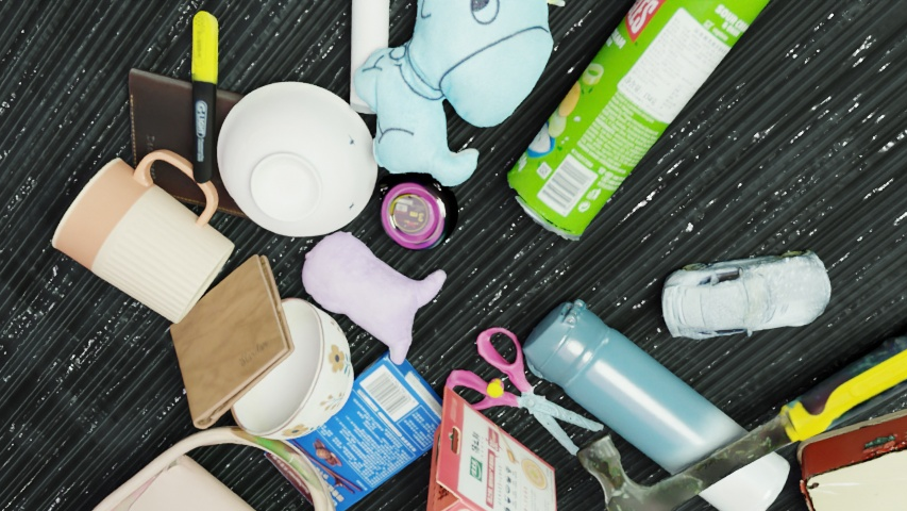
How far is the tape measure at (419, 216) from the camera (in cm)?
73.1
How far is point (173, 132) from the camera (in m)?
0.745
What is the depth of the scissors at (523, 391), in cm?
79.0
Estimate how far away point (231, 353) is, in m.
0.777
